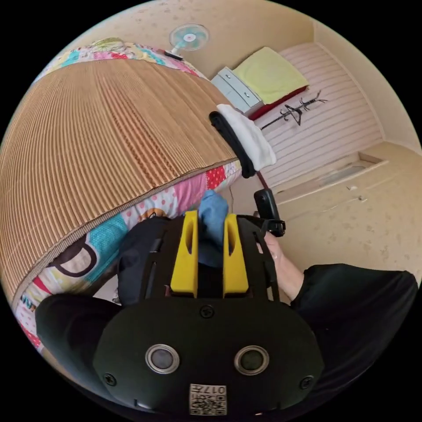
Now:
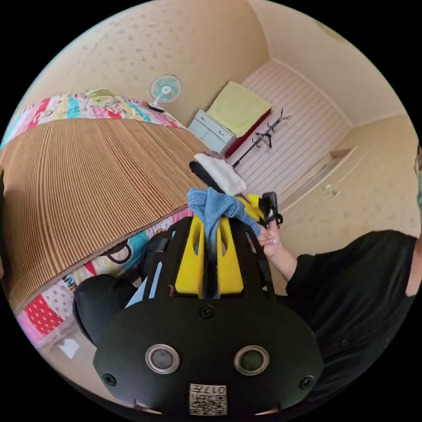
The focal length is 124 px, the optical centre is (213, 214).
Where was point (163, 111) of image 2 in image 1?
[182, 59]
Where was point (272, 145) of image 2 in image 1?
[301, 123]
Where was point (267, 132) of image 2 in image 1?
[299, 109]
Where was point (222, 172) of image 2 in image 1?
[251, 134]
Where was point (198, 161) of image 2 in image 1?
[222, 113]
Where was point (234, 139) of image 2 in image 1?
[260, 104]
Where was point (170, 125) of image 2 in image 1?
[189, 72]
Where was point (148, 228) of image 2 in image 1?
[129, 209]
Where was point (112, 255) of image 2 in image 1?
[63, 266]
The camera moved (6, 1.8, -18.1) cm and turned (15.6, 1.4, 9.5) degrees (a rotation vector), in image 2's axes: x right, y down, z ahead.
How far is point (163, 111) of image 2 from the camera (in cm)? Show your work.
Same point in image 1: (182, 59)
Lens distortion: too large to triangulate
Depth by eye: about 117.8 cm
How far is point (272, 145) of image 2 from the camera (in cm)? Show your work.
Same point in image 1: (301, 123)
Lens distortion: too large to triangulate
Depth by eye: about 209.7 cm
